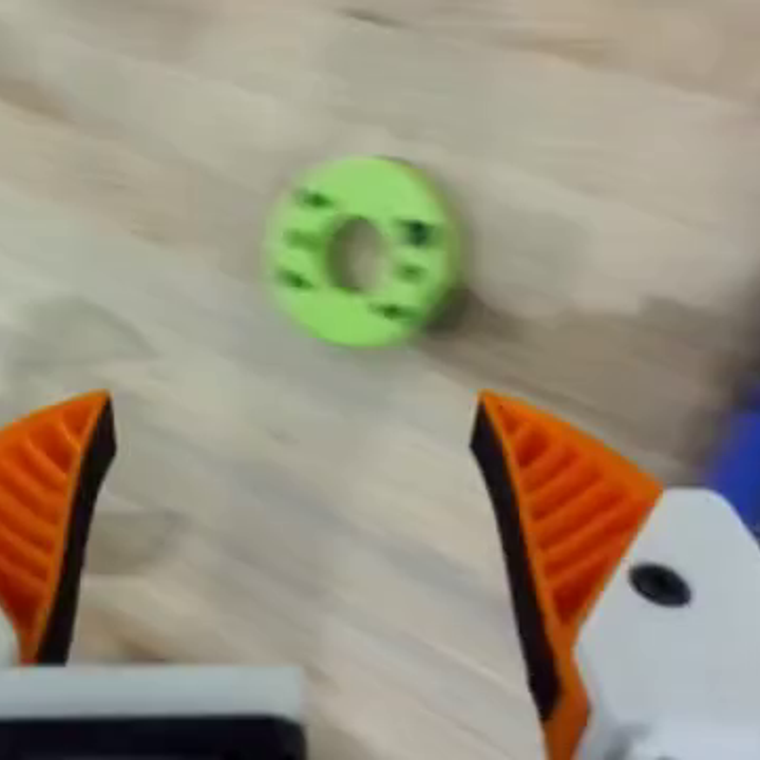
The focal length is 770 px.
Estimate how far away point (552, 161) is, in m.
0.322
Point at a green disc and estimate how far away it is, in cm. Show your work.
Location: (366, 188)
Opposite edges: (269, 251), (457, 251)
Apparent size = 457 - 269 = 188 px
True size ~ 9.1 cm
Depth = focal length * true size / apparent size = 770 * 9.1 / 188 = 37.3 cm
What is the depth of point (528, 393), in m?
0.352
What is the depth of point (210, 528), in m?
0.464
